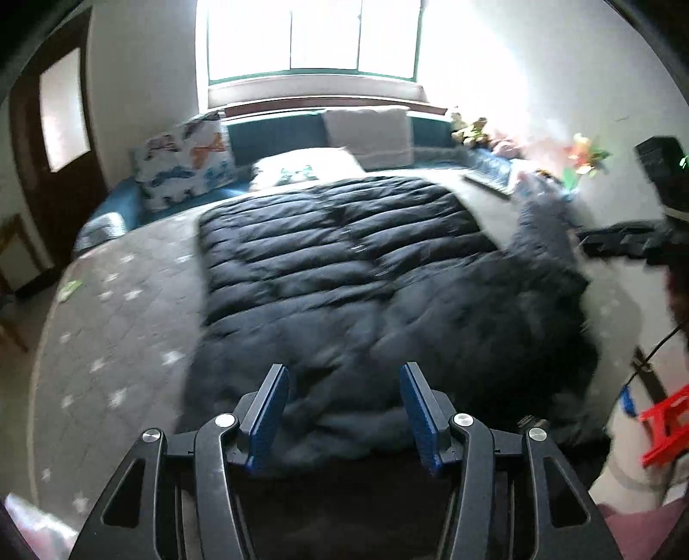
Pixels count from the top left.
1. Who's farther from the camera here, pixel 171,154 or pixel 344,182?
Pixel 171,154.
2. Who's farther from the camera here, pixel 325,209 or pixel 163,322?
Pixel 325,209.
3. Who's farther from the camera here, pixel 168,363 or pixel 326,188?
Pixel 326,188.
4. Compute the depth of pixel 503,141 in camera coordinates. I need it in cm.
175.8 centimeters.
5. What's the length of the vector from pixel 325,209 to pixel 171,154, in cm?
122.3 centimeters.
